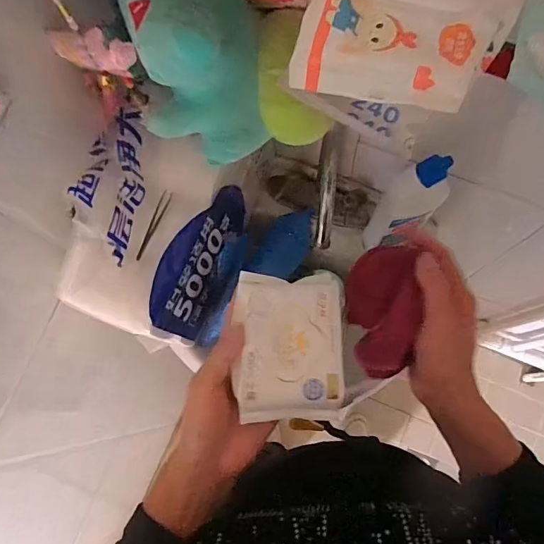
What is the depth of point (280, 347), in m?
0.361
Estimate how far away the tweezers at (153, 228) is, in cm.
53.1
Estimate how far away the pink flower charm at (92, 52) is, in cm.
40.5
